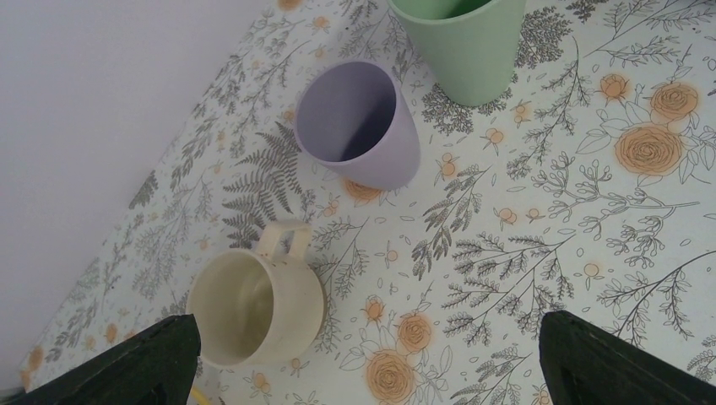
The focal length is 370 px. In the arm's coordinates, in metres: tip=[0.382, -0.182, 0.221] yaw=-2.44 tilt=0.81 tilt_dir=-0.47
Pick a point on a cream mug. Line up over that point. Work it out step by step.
Cream mug: at (257, 299)
Going straight down, the gripper lands at: (471, 318)
Offset right in the image ≈ -0.199 m
Offset up in the image ≈ 0.019 m
Image right, in the arm's axes = (cos(yaw), sin(yaw)) = (cos(-2.44), sin(-2.44)) = (-0.764, -0.645)
Image up, in the arm's axes = (-sin(yaw), cos(yaw)) = (0.645, -0.764)
Move = offset right × image right + offset up × image up = -0.199 × (-0.764, -0.645) + 0.019 × (0.645, -0.764) = (0.164, 0.114) m
Goal = tip + move = (0.382, -0.182) + (0.164, 0.114) = (0.546, -0.068) m
Length of the move = √(0.164² + 0.114²) = 0.200 m
Already lined up (within 0.02 m)? 0.200 ≥ 0.02, so no
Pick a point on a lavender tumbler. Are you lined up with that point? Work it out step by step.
Lavender tumbler: at (356, 134)
Going straight down, the gripper lands at: (471, 318)
Offset right in the image ≈ -0.076 m
Offset up in the image ≈ 0.152 m
Image right, in the arm's axes = (cos(yaw), sin(yaw)) = (cos(-2.44), sin(-2.44)) = (-0.764, -0.645)
Image up, in the arm's axes = (-sin(yaw), cos(yaw)) = (0.645, -0.764)
Move = offset right × image right + offset up × image up = -0.076 × (-0.764, -0.645) + 0.152 × (0.645, -0.764) = (0.156, -0.067) m
Goal = tip + move = (0.382, -0.182) + (0.156, -0.067) = (0.538, -0.249) m
Length of the move = √(0.156² + (-0.067)²) = 0.170 m
Lined up (within 0.02 m)? 0.170 ≥ 0.02, so no
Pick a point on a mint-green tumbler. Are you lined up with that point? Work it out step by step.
Mint-green tumbler: at (463, 31)
Going straight down, the gripper lands at: (471, 318)
Offset right in the image ≈ 0.025 m (measured in the arm's xy plane; from this camera angle, the point appears left of the landing spot)
Offset up in the image ≈ 0.162 m
Image right, in the arm's axes = (cos(yaw), sin(yaw)) = (cos(-2.44), sin(-2.44)) = (-0.764, -0.645)
Image up, in the arm's axes = (-sin(yaw), cos(yaw)) = (0.645, -0.764)
Move = offset right × image right + offset up × image up = 0.025 × (-0.764, -0.645) + 0.162 × (0.645, -0.764) = (0.085, -0.140) m
Goal = tip + move = (0.382, -0.182) + (0.085, -0.140) = (0.467, -0.322) m
Length of the move = √(0.085² + (-0.140)²) = 0.164 m
Lined up (within 0.02 m)? 0.164 ≥ 0.02, so no
